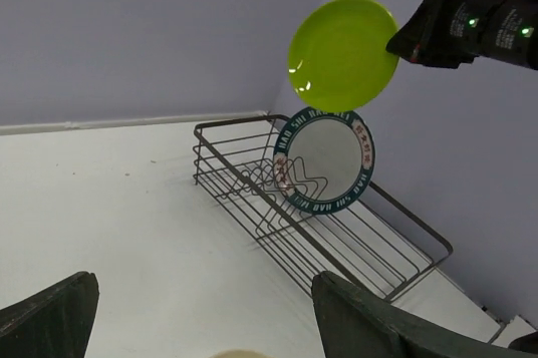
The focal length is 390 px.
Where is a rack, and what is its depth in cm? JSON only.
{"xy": [355, 242], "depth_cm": 74.5}
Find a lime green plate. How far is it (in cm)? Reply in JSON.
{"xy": [340, 63], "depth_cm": 54.5}
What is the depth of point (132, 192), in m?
0.640
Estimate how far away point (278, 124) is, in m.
1.022
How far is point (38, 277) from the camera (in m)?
0.473
